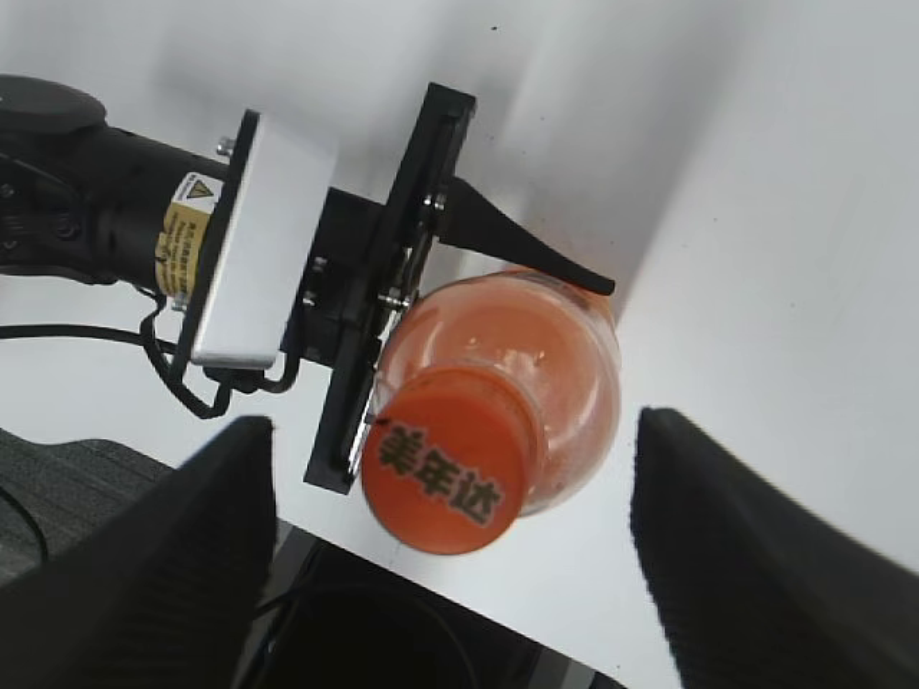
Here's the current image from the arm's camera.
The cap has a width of three centimetres.
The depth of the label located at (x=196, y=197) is twenty-five centimetres.
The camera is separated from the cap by eleven centimetres.
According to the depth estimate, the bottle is twelve centimetres from the camera.
